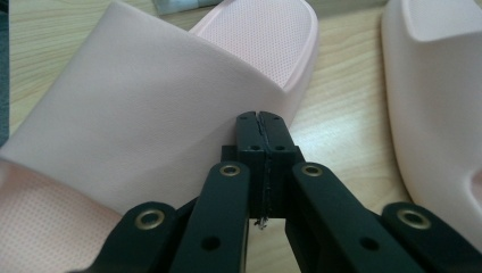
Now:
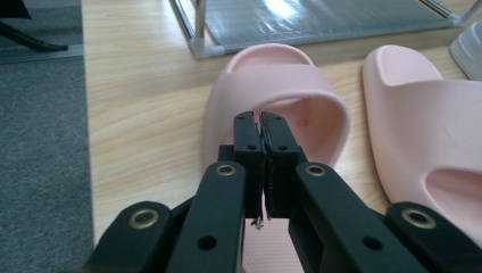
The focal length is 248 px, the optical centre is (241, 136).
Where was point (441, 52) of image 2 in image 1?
out of view
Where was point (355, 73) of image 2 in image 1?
[371, 25]
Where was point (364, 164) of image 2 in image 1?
[379, 150]
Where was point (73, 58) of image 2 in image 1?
hidden
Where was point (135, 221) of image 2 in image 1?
on the gripper
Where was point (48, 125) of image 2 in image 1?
hidden
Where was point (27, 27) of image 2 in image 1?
out of view
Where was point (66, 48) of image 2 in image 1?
hidden
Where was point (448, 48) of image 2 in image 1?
out of view
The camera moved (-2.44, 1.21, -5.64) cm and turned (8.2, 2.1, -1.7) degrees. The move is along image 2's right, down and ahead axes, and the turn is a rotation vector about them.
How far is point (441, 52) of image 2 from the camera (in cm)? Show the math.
In image 1: out of view, so can't triangulate
Depth by eye ≈ 37.5 cm
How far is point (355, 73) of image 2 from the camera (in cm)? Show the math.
In image 1: (371, 25)
Lens distortion: small
Corrected for the turn = (371, 25) rotated by (-8.2, -2.1, 1.7) degrees = (356, 70)
Disparity in y = 70 − 73 = -3 px, too small to triangulate
Depth by eye ≈ 31.1 cm
